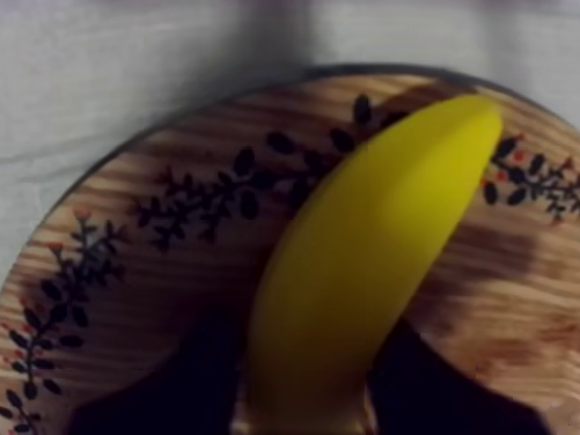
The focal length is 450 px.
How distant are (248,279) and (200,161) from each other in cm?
3.6

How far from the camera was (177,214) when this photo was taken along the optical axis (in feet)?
0.384

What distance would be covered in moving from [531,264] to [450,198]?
2.75 inches

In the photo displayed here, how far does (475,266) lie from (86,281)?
0.120 metres

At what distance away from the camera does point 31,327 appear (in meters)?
0.122

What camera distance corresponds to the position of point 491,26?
0.381 feet

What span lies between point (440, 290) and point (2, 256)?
0.142 meters

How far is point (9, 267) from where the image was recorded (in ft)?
0.404

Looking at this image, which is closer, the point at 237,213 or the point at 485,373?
the point at 237,213

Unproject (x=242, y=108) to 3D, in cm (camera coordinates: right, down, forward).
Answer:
(-1.2, -2.7, 10.9)

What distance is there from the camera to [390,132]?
3.75 inches

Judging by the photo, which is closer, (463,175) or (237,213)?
(463,175)

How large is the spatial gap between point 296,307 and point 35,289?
82mm

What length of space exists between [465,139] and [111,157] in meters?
0.090

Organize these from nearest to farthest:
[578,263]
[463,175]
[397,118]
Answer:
[463,175] < [397,118] < [578,263]

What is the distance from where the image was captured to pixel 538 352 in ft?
0.501

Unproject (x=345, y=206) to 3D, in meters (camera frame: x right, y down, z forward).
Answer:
(0.011, -0.002, 0.092)

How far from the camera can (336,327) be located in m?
0.092

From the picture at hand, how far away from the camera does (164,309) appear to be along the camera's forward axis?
0.415 feet

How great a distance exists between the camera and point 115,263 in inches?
4.69

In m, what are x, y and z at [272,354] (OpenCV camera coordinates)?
(-0.004, 0.030, 0.097)

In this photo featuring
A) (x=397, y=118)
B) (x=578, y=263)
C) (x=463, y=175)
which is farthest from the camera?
(x=578, y=263)

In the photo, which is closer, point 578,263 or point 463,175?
point 463,175
